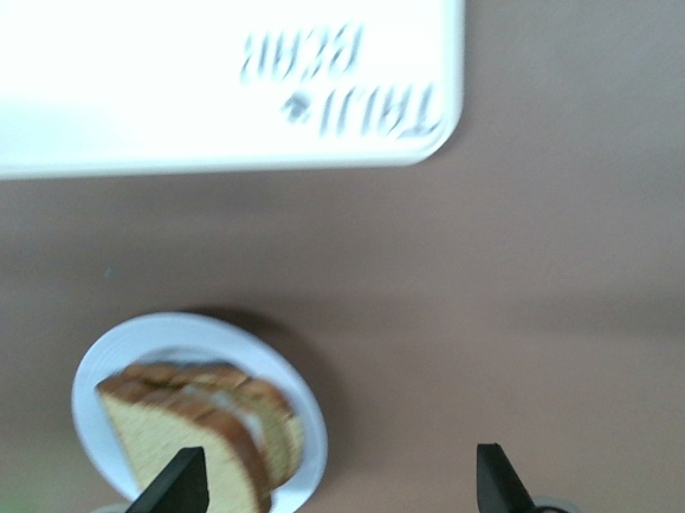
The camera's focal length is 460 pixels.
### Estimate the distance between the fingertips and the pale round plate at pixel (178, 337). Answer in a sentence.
Distance from the claw tips to the pale round plate at pixel (178, 337) is estimated at 0.236 m.

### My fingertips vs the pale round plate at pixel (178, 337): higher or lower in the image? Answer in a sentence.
The fingertips are lower in the image.

